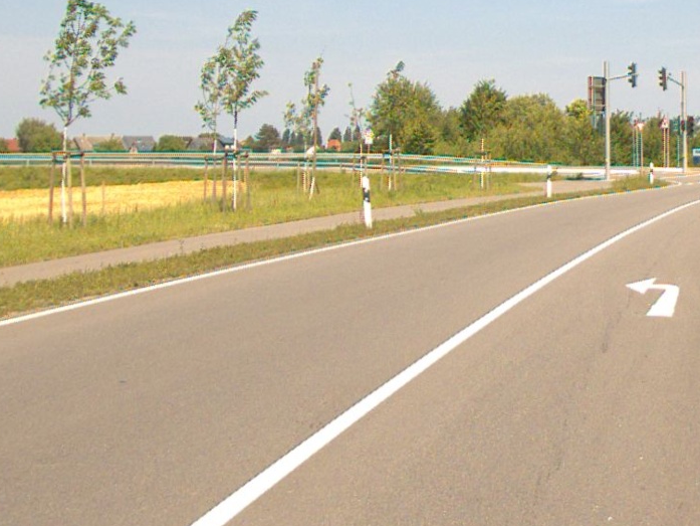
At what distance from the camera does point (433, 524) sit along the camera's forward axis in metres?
6.80

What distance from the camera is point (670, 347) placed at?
502 inches

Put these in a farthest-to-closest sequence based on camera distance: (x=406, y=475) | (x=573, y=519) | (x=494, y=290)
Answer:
(x=494, y=290)
(x=406, y=475)
(x=573, y=519)

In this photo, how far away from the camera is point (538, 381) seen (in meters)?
11.0

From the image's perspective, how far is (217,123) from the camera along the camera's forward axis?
188 ft

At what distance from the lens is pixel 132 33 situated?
124 feet

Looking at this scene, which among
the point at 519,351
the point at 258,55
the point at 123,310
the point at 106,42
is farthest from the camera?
the point at 258,55

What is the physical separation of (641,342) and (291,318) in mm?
3541

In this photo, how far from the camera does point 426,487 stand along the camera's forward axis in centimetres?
764

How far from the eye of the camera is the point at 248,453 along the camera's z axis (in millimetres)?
8445

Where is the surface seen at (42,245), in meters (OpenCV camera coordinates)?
(-5.96, -0.34, 33.22)

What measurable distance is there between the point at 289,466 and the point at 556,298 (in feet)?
31.2

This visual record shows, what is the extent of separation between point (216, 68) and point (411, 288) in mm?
39483

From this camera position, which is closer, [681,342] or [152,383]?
[152,383]

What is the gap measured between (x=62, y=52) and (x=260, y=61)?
422 inches

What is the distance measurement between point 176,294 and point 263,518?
1077cm

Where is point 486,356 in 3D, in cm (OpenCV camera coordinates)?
(103, 68, 1232)

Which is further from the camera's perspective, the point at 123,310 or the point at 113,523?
the point at 123,310

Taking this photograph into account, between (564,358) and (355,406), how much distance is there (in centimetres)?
287

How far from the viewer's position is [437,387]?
1070 centimetres

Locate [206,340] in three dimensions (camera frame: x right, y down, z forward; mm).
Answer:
(-1123, 583, 13338)

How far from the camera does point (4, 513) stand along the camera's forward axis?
23.7ft

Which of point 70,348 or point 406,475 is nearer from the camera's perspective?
point 406,475
